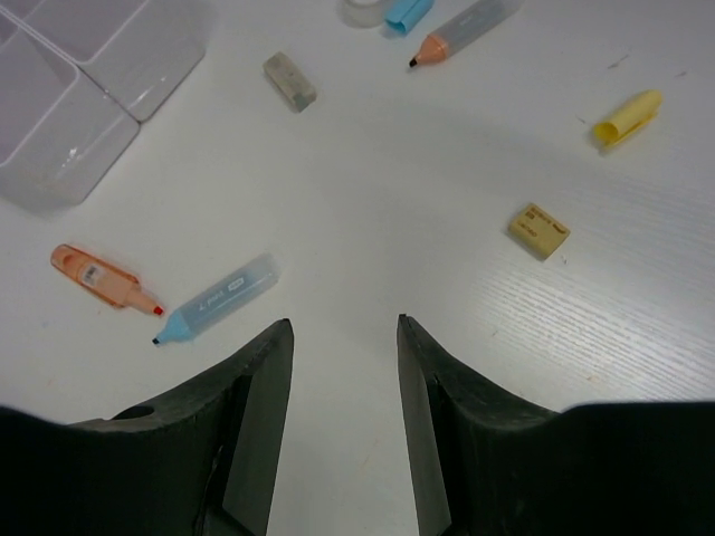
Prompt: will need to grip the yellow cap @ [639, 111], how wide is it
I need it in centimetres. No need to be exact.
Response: approx. 2 cm

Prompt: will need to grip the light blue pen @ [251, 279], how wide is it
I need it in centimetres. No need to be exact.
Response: approx. 2 cm

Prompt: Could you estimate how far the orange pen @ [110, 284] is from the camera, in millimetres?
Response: approx. 331 mm

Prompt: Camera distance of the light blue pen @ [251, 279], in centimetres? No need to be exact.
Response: approx. 31 cm

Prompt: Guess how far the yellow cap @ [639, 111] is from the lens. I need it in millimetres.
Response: approx. 285 mm

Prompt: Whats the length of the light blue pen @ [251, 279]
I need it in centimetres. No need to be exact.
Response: approx. 10 cm

